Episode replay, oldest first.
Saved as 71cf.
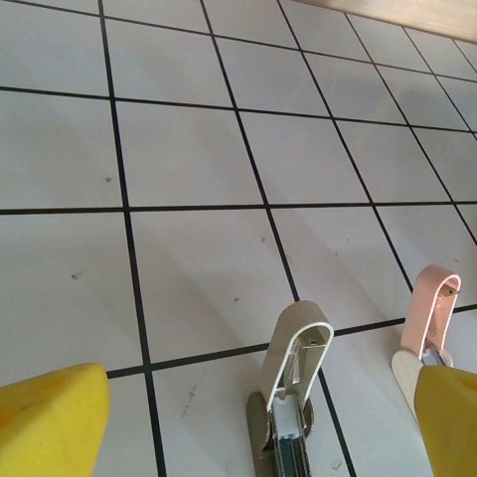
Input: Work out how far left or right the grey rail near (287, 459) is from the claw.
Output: right by 0.013 m
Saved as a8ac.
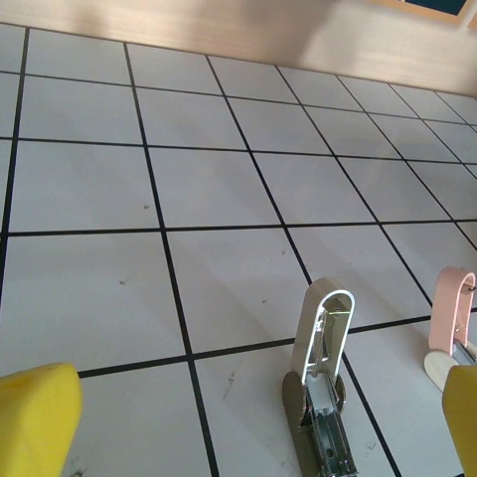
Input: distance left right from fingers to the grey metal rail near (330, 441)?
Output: right by 0.036 m
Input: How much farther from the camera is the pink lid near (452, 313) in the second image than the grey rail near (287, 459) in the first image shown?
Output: 0.053 m
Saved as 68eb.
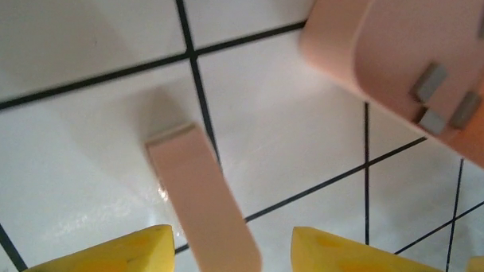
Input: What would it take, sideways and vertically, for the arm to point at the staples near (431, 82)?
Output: right by 0.127 m / up by 0.009 m
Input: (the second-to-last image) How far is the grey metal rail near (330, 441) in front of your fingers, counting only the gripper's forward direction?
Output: 0.065 m
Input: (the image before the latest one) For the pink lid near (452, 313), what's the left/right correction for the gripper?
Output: right by 0.119 m
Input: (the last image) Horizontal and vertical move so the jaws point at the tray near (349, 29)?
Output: right by 0.045 m / up by 0.052 m
